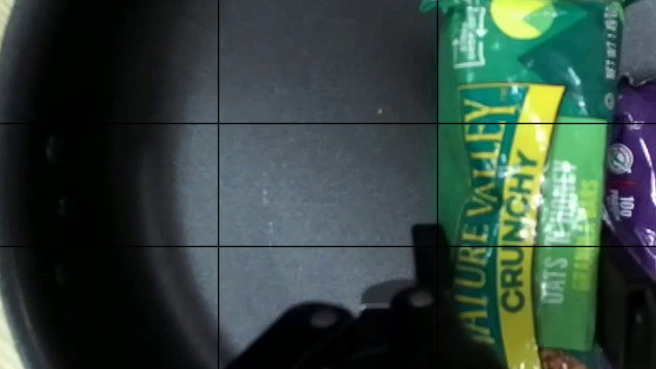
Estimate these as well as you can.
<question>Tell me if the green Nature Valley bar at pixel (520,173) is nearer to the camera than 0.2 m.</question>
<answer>yes</answer>
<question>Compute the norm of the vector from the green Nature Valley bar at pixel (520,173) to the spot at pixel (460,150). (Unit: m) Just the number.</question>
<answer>0.015</answer>
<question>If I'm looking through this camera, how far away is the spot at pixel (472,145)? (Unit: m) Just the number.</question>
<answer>0.146</answer>
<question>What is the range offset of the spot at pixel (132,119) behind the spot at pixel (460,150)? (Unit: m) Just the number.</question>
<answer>0.083</answer>
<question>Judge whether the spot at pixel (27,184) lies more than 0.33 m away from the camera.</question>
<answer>no</answer>
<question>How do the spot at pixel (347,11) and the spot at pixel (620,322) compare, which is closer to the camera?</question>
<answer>spot at pixel (620,322)</answer>
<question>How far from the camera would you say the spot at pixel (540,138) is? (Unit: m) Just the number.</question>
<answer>0.142</answer>
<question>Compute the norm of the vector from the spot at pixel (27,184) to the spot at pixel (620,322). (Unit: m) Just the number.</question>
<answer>0.162</answer>
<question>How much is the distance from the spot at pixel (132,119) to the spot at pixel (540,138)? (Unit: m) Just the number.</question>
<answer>0.145</answer>
